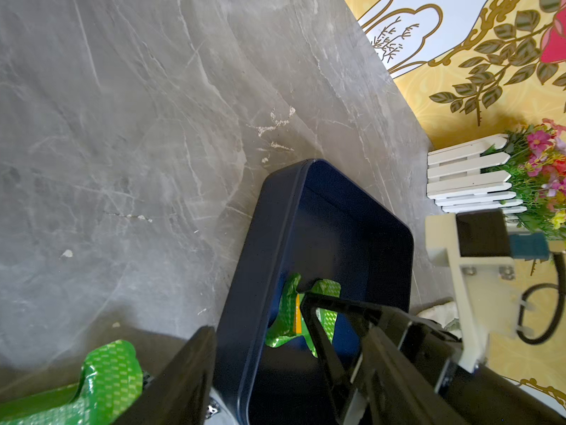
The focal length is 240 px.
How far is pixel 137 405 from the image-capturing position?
63 millimetres

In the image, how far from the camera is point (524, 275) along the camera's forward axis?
65.1 cm

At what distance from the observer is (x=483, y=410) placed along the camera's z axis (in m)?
0.121

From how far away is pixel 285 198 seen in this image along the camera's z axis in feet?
0.613

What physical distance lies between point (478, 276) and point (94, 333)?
9.36 inches

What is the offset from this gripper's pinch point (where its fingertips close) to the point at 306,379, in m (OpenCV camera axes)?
(0.023, 0.108, 0.144)

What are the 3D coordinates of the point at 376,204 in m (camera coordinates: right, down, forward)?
(0.101, -0.008, 0.254)

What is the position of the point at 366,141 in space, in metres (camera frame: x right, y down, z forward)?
(0.123, -0.098, 0.344)

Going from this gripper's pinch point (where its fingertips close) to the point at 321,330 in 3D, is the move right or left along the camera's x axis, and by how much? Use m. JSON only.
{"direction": "right", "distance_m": 0.027}

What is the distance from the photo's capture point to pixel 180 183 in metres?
0.183

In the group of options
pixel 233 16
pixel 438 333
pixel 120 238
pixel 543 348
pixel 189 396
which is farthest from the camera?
pixel 543 348

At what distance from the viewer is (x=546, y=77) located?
36.1cm

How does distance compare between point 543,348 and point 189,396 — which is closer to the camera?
point 189,396

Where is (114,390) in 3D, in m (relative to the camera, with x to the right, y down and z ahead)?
(-0.094, 0.093, 0.135)

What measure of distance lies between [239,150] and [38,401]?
0.191 metres

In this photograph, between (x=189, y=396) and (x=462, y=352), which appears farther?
(x=462, y=352)

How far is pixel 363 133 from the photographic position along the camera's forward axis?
341 mm

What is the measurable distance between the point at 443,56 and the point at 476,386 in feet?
1.476

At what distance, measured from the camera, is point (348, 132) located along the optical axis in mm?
320

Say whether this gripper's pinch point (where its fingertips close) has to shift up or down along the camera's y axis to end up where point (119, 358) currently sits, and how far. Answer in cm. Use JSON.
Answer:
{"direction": "down", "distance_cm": 3.0}

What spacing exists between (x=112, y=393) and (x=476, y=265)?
0.224 meters

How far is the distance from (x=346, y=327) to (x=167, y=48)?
1.024 ft

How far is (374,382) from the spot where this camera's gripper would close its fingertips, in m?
0.034

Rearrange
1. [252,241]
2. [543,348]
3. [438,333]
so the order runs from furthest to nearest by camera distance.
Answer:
1. [543,348]
2. [252,241]
3. [438,333]

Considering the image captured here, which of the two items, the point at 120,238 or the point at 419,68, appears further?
the point at 419,68

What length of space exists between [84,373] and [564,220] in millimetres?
638

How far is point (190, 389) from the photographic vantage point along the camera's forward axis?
0.079 metres
